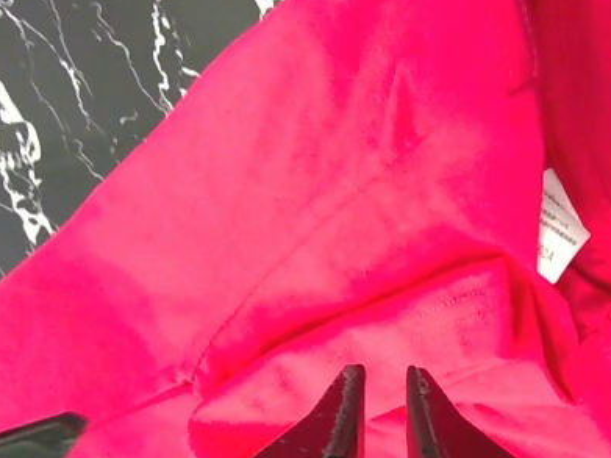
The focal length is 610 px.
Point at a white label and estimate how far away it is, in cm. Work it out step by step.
Location: (563, 233)
Edges: (539, 225), (583, 227)
Size in the image = √((583 − 539)² + (227 − 225)²) = 44 px
True size ≈ 1.3 cm
Distance from the camera = focal length × true size / size in the image = 610 × 1.3 / 44 = 18.0 cm
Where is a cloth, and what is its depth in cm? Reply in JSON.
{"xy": [330, 210], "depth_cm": 21.8}
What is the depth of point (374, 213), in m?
0.211
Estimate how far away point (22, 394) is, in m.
0.431
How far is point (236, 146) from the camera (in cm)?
23.2
